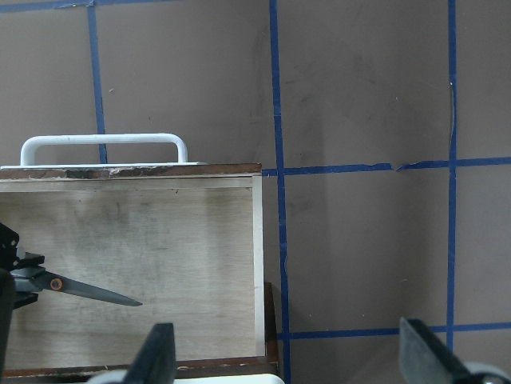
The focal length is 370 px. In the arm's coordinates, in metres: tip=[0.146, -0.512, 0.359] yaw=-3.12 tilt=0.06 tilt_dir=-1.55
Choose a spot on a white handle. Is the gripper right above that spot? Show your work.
White handle: pixel (27, 158)
Where the gripper would land: (268, 223)
Error right in the image ~ -0.241 m
Error up in the image ~ 0.090 m
Image right, in the arm's axes = (cos(yaw), sin(yaw)) = (cos(-3.12), sin(-3.12)) = (-1.000, -0.022)
Image up, in the arm's axes = (-sin(yaw), cos(yaw)) = (0.022, -1.000)
Move = error right * image right + error up * image up = -0.241 * (-1.000, -0.022) + 0.090 * (0.022, -1.000) = (0.243, -0.085) m
Target = tip + move = (0.146, -0.512) + (0.243, -0.085) = (0.389, -0.597) m
Distance to move = sqrt(0.243**2 + (-0.085)**2) = 0.257 m
Lined up (within 0.02 m)? 0.257 >= 0.02, so no
